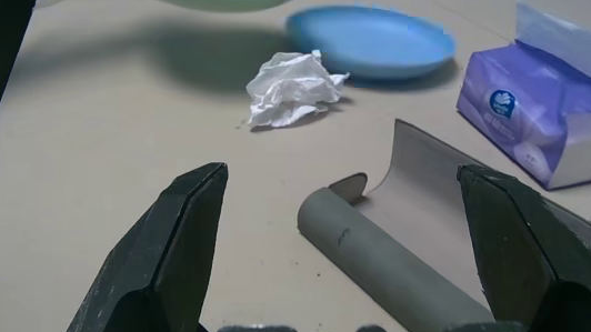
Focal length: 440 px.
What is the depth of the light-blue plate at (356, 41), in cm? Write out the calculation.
Actual size ≈ 17.8 cm
Edge pixels: (289, 34), (453, 53)
Apparent size = √((453 - 289)² + (53 - 34)²) = 165 px
Distance = focal length · actual size / apparent size = 440 · 17.8 / 165 = 47.5 cm
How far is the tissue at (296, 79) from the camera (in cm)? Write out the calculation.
Actual size ≈ 5.5 cm
Edge pixels: (295, 54), (299, 118)
Apparent size = √((299 - 295)² + (118 - 54)²) = 64 px
Distance = focal length · actual size / apparent size = 440 · 5.5 / 64 = 37.8 cm
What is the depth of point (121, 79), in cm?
40.5
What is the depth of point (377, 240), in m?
0.227
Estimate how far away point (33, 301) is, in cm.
20.7
